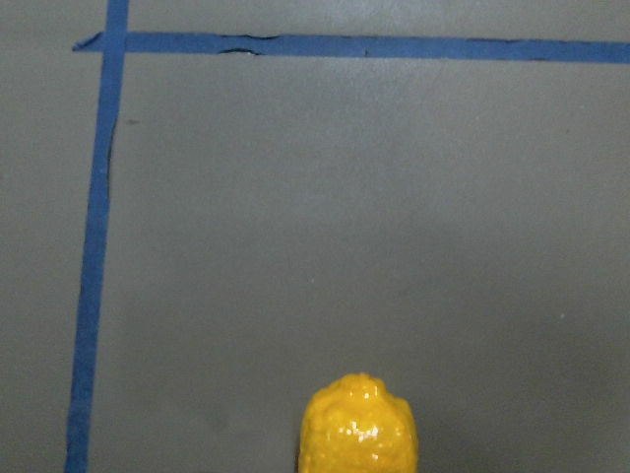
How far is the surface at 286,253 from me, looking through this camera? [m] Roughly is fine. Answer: 0.20 m
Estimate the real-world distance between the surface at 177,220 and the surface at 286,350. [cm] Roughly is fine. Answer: 7 cm
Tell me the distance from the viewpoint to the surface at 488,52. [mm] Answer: 203 mm
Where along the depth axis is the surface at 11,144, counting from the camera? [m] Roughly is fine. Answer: 0.20 m
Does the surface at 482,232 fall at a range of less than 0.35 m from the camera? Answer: Yes
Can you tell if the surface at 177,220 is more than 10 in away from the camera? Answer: No
